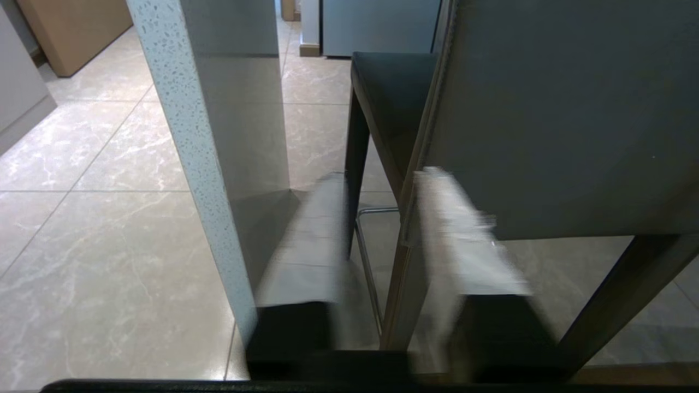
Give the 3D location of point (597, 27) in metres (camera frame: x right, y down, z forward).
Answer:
(0.159, -0.112, 0.226)

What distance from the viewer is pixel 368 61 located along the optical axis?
23.05 inches

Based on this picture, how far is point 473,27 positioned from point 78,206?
1.23m

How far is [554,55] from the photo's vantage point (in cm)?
23.5

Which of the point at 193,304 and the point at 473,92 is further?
the point at 193,304

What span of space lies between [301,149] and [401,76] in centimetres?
83.2

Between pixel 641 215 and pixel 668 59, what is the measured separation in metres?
0.18

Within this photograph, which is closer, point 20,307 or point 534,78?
point 534,78

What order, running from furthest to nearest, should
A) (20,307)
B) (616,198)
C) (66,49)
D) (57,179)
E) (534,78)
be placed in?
(66,49) > (57,179) > (20,307) > (616,198) > (534,78)

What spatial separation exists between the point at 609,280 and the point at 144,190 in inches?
47.56

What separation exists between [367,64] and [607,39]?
39.2 cm

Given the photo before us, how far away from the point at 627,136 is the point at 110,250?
1.10m

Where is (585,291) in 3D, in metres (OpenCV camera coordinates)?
(0.644, 0.247, 0.964)

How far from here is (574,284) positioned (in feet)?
3.21

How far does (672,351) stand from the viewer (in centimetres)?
84.4

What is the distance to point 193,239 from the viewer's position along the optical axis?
3.244 feet

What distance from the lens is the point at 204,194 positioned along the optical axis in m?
0.37

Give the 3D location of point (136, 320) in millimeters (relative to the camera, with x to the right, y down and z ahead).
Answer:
(-491, 275, 808)

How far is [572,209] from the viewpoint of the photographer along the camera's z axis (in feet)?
1.14

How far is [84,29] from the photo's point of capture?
173.9 centimetres

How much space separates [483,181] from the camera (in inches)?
12.11

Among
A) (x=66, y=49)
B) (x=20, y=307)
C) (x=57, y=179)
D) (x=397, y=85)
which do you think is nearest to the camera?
(x=397, y=85)

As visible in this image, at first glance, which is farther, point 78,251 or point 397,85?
point 78,251
